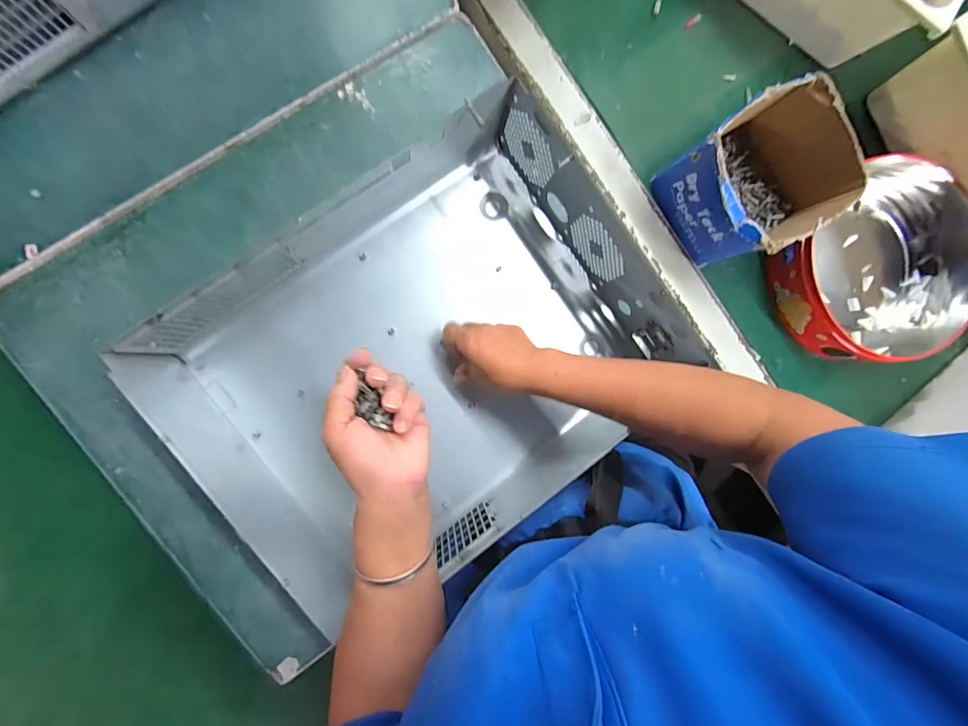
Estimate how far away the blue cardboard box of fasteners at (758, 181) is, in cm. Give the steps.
Edges: (673, 232), (852, 125)
True span ~ 23.4 cm
Apparent span = sqrt((852 - 673)**2 + (232 - 125)**2) = 209 px
Focal length ~ 410 px
Depth = focal length * true span / apparent span = 410 * 23.4 / 209 = 45.9 cm
